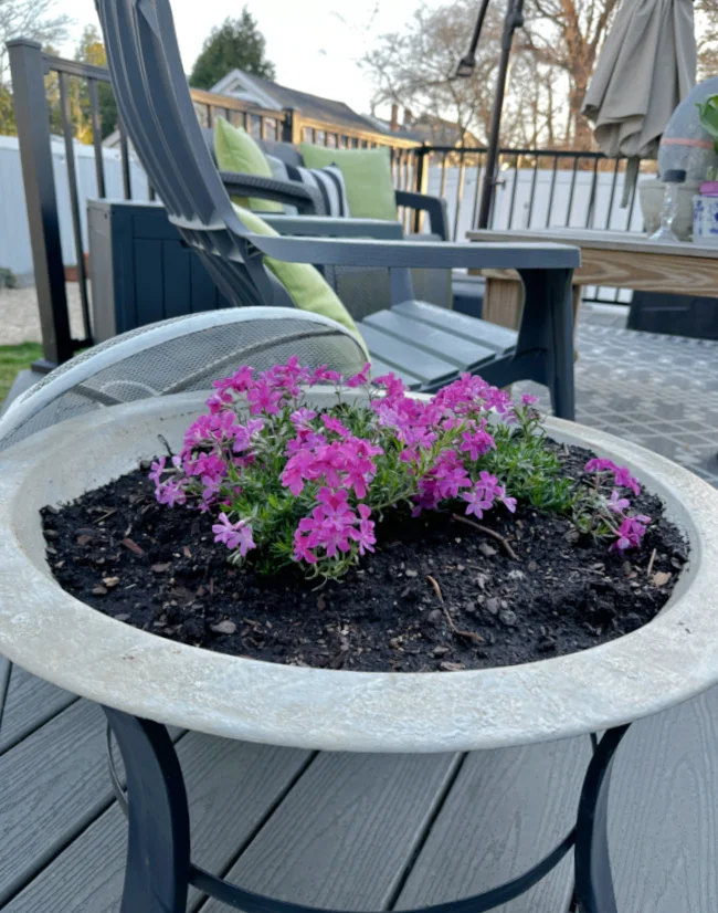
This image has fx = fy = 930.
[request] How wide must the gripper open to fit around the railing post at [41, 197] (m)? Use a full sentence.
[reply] The true width of the railing post at [41, 197] is 0.084 meters.
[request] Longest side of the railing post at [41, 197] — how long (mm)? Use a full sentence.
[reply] A ruler laid along the railing post at [41, 197] would read about 1023 millimeters.
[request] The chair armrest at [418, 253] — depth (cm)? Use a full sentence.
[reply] Along the camera's viewing axis, the chair armrest at [418, 253] is 153.8 centimeters out.
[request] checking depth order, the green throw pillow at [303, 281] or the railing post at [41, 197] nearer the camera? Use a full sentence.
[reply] Comparing the green throw pillow at [303, 281] with the railing post at [41, 197], the nearer to the camera is the green throw pillow.
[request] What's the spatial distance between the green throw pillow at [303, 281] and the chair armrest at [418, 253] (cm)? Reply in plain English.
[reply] Straight-line distance, the green throw pillow at [303, 281] to the chair armrest at [418, 253]: 28.7 centimeters.
